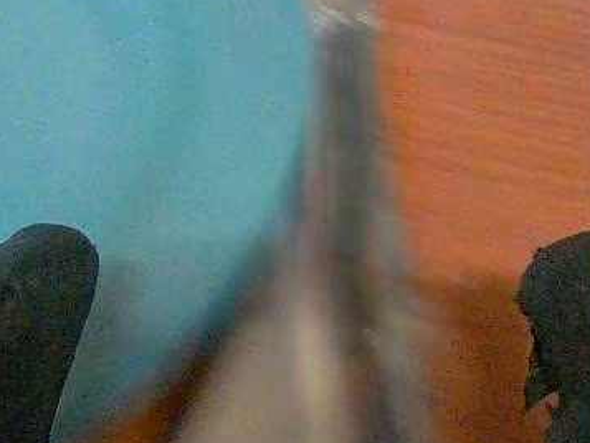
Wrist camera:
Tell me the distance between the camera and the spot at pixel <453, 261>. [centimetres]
15.0 cm
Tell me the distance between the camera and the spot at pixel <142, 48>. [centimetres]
16.1 cm
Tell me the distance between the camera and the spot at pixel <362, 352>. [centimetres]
12.4 cm
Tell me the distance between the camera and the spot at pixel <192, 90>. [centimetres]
15.0 cm
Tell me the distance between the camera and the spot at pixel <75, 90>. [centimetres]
15.5 cm
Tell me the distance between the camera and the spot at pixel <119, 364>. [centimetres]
10.9 cm
